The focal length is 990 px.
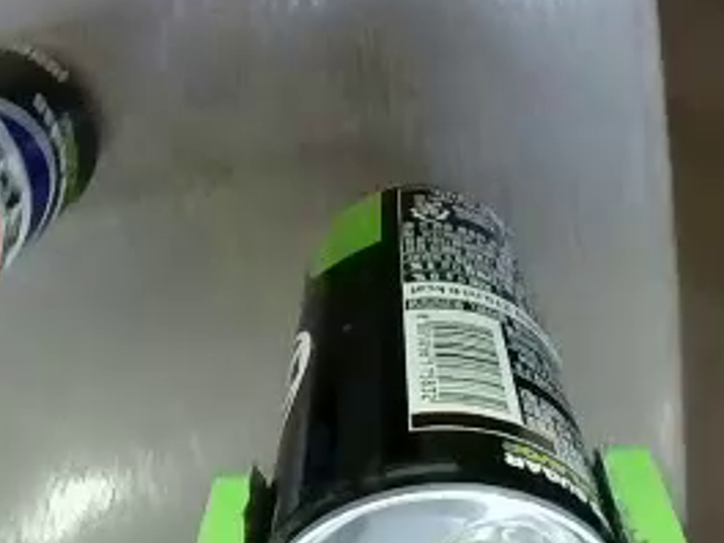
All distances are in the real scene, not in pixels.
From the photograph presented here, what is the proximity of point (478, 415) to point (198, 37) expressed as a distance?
156mm

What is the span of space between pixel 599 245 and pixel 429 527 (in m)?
0.169

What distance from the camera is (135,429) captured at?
30.0 cm

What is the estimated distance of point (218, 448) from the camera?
301 mm

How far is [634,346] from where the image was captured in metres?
0.283

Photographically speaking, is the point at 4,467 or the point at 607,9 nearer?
the point at 607,9

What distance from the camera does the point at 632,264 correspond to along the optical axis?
0.272m

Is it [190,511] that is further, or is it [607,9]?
[190,511]

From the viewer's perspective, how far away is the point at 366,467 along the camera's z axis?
12.0 centimetres

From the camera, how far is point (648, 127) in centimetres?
25.6

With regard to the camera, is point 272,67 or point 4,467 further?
point 4,467

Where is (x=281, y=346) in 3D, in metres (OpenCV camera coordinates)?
(-0.024, 0.022, 0.286)

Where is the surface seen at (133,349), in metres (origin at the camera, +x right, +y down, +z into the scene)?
(-0.068, 0.023, 0.289)

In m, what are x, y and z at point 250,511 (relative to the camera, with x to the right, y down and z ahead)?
(-0.016, 0.033, 0.135)

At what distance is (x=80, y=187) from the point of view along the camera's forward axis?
25.4 cm

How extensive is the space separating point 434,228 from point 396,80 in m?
0.069

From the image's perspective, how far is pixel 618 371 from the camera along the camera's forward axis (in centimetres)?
28.7

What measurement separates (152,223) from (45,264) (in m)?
0.036

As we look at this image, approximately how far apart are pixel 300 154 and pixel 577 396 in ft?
0.360

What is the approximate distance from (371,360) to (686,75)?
14.4 centimetres

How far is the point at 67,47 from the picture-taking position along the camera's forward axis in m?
0.252
